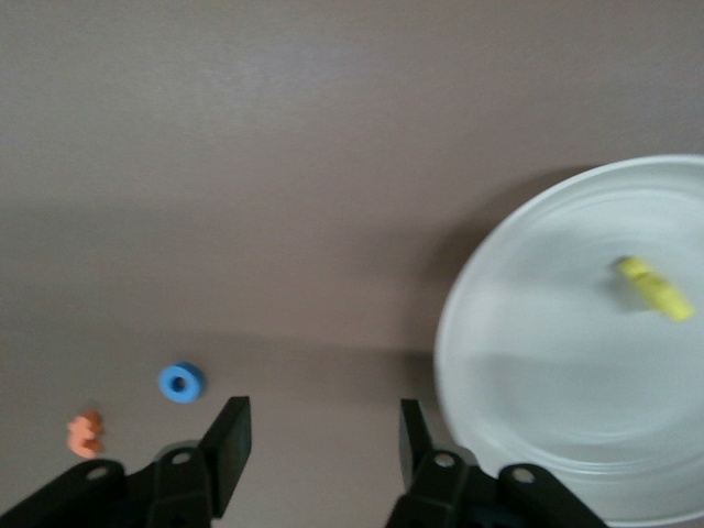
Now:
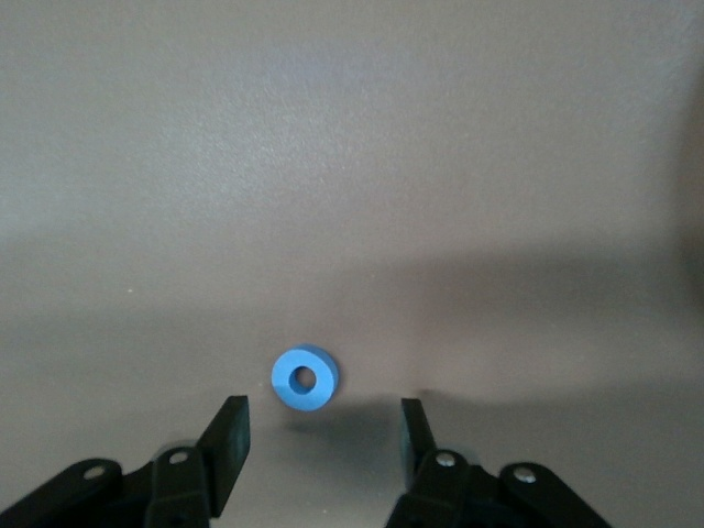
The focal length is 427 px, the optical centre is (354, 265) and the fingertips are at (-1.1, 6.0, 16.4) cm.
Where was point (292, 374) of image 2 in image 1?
[172, 379]
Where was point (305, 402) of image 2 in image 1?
[179, 397]
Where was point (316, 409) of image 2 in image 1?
[190, 402]
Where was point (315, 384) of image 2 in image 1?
[187, 387]
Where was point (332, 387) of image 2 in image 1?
[199, 389]
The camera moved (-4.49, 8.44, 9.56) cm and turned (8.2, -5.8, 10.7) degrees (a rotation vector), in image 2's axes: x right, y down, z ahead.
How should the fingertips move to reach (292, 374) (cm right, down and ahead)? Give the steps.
Match in image 1: (172, 379)
Lens distortion: small
Without the rotation = (172, 379) rotated by (-8.2, 5.8, -10.7) degrees = (243, 471)
Parallax in y = 471 − 374 = 97 px
Pixels from centre = 471 − 265 = 206 px
Depth = (focal length × move down − pixels from centre × move ahead) ÷ parallax = (427 × 8.44 − 206 × 9.56) ÷ 97 = (3603.88 − 1969.36) ÷ 97 = 1634.52 ÷ 97 = 16.9 cm
Right of the camera = (x − centre x) × depth ÷ focal length = (292 − 354) × 16.9 ÷ 427 = -2.5 cm
Down from the camera = (y − centre y) × depth ÷ focal length = (374 − 265) × 16.9 ÷ 427 = 4.3 cm
Offset = (right, down, depth) − fingertips = (-2.5, 4.3, 16.9) − (-1.1, 6.0, 16.4) = (-1.4, -1.7, 0.5) cm
Would the fingertips close on that exact spot? maybe
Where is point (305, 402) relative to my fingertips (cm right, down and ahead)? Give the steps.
Match in image 1: (179, 397)
Lens distortion: small
Without the rotation = (179, 397) rotated by (-8.2, 5.8, -10.7) degrees = (252, 489)
Parallax in y = 489 − 402 = 87 px
Pixels from centre = 489 − 265 = 224 px
Depth = (focal length × move down − pixels from centre × move ahead) ÷ parallax = (427 × 8.44 − 224 × 9.56) ÷ 87 = (3603.88 − 2141.44) ÷ 87 = 1462.44 ÷ 87 = 16.8 cm
Right of the camera = (x − centre x) × depth ÷ focal length = (305 − 354) × 16.8 ÷ 427 = -1.9 cm
Down from the camera = (y − centre y) × depth ÷ focal length = (402 − 265) × 16.8 ÷ 427 = 5.4 cm
Offset = (right, down, depth) − fingertips = (-1.9, 5.4, 16.8) − (-1.1, 6.0, 16.4) = (-0.8, -0.6, 0.4) cm
Would the fingertips close on that exact spot? yes
